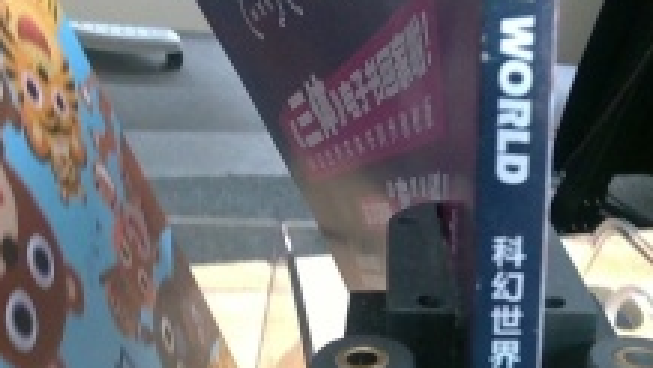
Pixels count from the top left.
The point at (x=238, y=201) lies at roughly 1.48 m from the camera.
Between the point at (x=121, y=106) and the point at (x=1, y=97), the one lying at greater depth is the point at (x=121, y=106).
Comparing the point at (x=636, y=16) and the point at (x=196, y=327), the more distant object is the point at (x=636, y=16).
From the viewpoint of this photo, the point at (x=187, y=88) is 1.86 m away.
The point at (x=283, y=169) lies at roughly 1.62 m from the camera.
